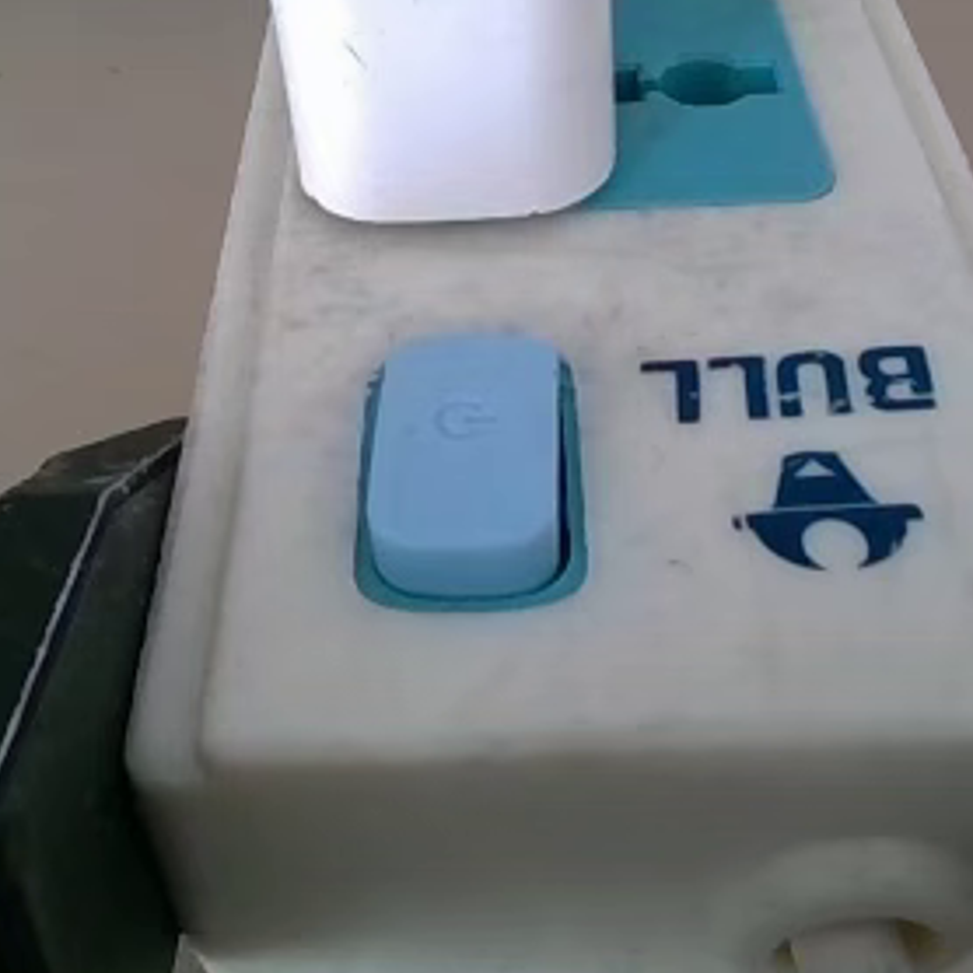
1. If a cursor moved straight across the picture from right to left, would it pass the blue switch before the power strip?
No
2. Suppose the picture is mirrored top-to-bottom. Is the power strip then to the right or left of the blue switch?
Right
